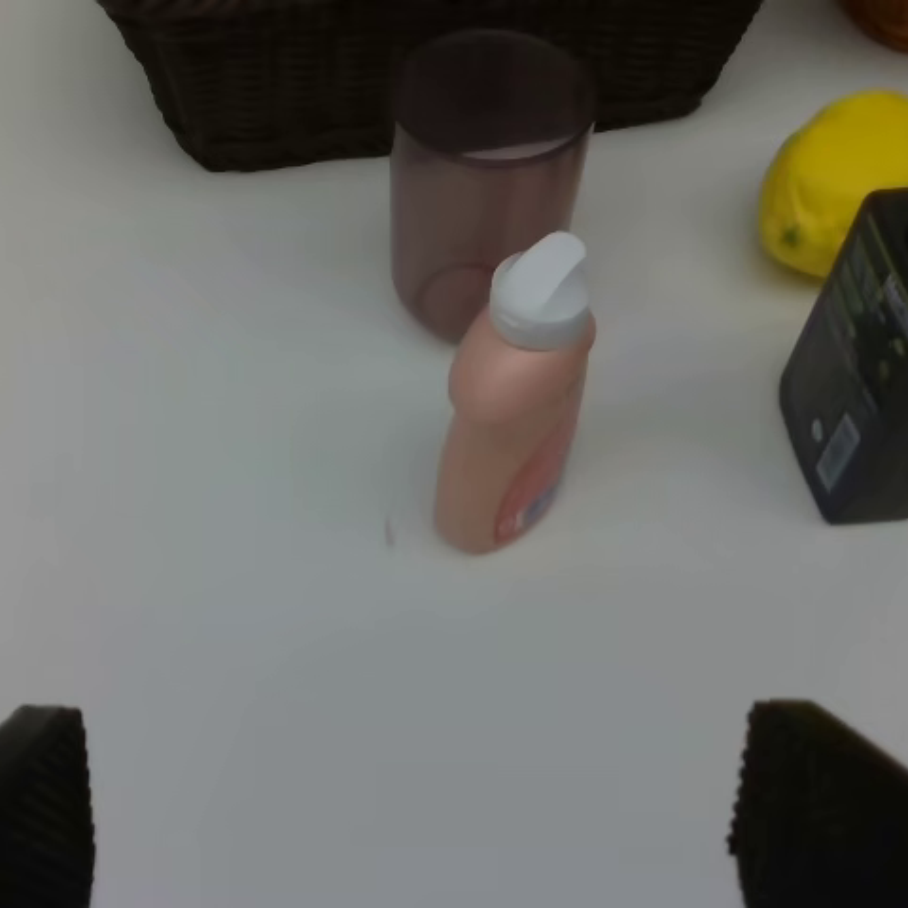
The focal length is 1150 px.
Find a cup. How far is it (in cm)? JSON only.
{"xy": [492, 104], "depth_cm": 34.4}
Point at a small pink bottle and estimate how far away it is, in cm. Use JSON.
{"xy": [517, 379], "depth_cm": 30.0}
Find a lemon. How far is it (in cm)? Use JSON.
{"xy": [874, 140], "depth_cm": 38.5}
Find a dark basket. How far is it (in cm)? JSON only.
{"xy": [265, 84], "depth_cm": 41.3}
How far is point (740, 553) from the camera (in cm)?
35.9
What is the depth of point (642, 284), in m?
0.423
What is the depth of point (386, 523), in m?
0.361
